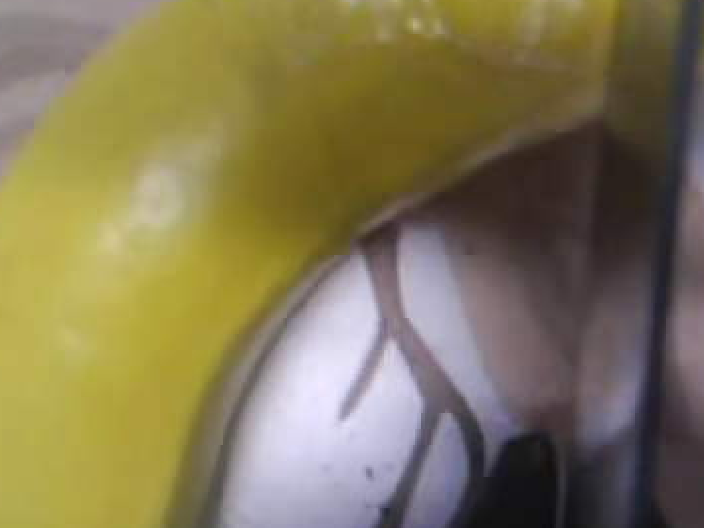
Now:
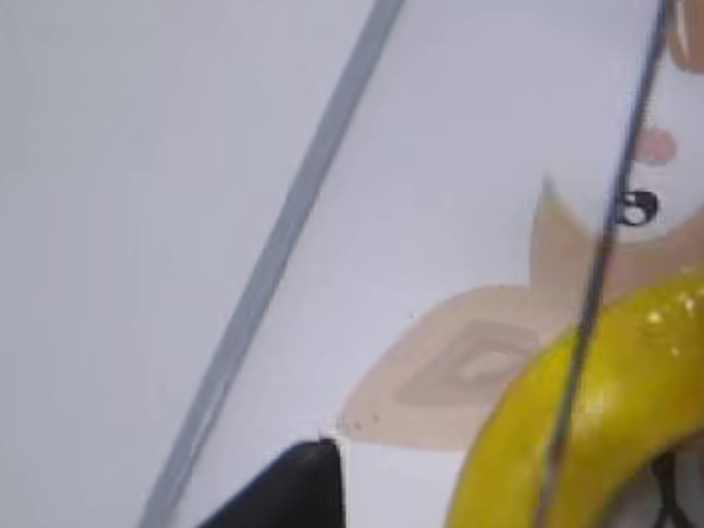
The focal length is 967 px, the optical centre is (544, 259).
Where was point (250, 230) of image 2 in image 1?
out of view
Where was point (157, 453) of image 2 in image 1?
out of view
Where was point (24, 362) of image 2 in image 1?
out of view
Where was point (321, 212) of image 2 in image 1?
out of view
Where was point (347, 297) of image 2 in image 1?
out of view
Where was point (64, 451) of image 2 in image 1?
out of view
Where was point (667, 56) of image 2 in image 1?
out of view
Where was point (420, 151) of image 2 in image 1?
out of view
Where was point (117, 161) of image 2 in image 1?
out of view
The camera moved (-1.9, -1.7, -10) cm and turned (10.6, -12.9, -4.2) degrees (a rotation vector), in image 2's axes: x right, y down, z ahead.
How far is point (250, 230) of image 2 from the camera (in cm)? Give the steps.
Match in image 1: out of view, so can't triangulate
Depth by eye ~ 25.6 cm
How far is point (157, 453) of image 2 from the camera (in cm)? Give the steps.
Match in image 1: out of view, so can't triangulate
Depth by eye ~ 25.1 cm
